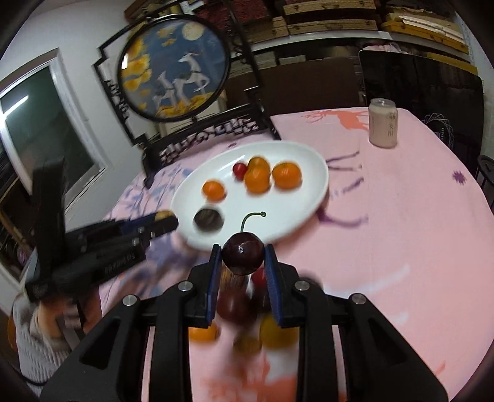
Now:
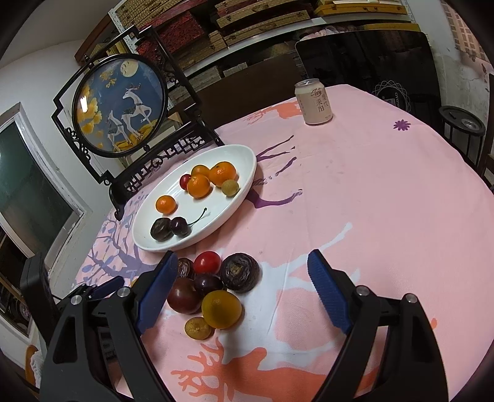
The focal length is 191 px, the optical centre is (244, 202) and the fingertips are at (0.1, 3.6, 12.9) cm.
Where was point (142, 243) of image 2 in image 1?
[180, 228]
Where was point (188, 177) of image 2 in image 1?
[243, 167]
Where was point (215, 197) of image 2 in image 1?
[273, 198]
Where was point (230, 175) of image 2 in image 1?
[294, 179]
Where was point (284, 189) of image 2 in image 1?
[350, 210]
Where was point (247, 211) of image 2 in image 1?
[311, 225]
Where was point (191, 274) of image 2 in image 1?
[244, 283]
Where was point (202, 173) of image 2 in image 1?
[262, 166]
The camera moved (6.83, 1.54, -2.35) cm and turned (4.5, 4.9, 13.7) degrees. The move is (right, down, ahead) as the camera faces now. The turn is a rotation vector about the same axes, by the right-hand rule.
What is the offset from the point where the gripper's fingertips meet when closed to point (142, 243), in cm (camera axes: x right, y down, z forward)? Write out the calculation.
Match in image 1: (180, 228)
Lens distortion: too large to triangulate
Depth ≈ 26.9 cm
Right of the camera ≈ -16.3 cm
Down from the camera ≈ 6.6 cm
Offset = (right, down, depth) - fingertips = (-16.3, 6.6, 26.9) - (0.1, 3.6, 12.9) = (-16.4, 3.0, 14.0) cm
Would closing now pinch that exact spot? no
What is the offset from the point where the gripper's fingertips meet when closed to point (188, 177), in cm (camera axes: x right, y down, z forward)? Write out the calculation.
Match in image 1: (243, 167)
Lens distortion: too large to triangulate
Depth ≈ 35.6 cm
Right of the camera ≈ -10.9 cm
Down from the camera ≈ -4.7 cm
Offset = (right, down, depth) - fingertips = (-10.9, -4.7, 35.6) - (0.1, 3.6, 12.9) = (-11.0, -8.3, 22.7) cm
Would closing now pinch that exact spot? no
